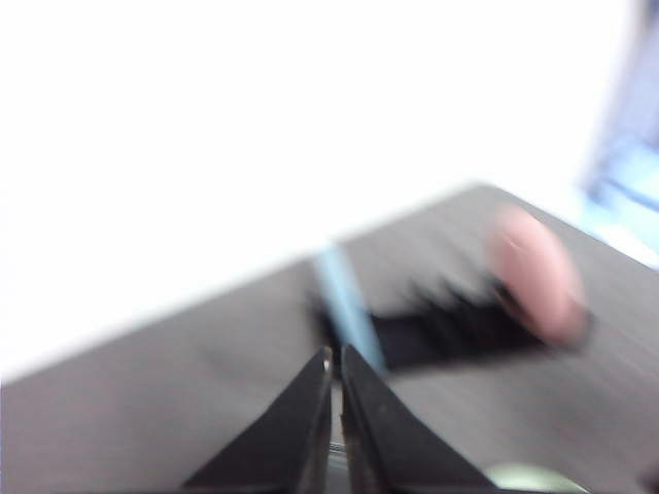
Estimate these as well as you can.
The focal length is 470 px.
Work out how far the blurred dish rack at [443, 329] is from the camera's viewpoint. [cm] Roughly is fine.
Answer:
About 75 centimeters.
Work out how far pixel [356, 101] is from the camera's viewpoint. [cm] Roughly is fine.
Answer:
About 85 centimeters.
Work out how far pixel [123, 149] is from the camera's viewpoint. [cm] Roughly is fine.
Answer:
About 64 centimeters.
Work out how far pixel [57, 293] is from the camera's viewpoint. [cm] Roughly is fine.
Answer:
About 68 centimeters.
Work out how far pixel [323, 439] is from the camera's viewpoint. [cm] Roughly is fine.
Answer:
About 10 centimeters.
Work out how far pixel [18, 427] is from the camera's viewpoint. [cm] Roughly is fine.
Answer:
About 63 centimeters.
